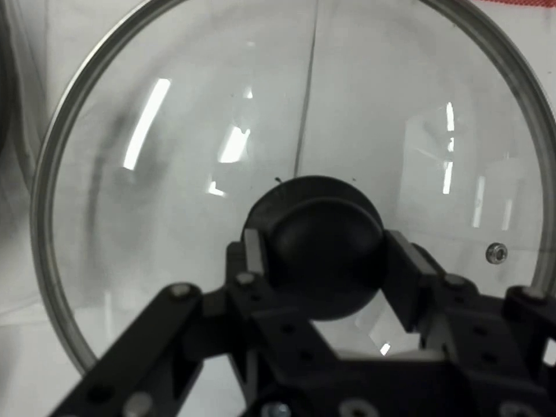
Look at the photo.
I'd like the distance from the camera to pixel x=272, y=181. No need to be exact. -> roughly 252 mm
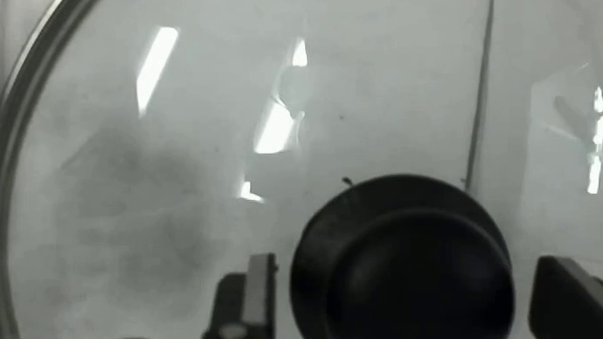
I'd like the distance from the camera to pixel x=29, y=283. No need to be exact. -> roughly 205 mm
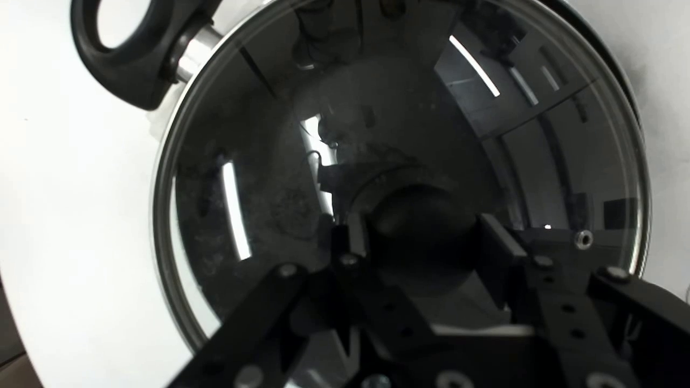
I'd like the distance from the camera to pixel x=61, y=207. No need to be exact. -> roughly 327 mm
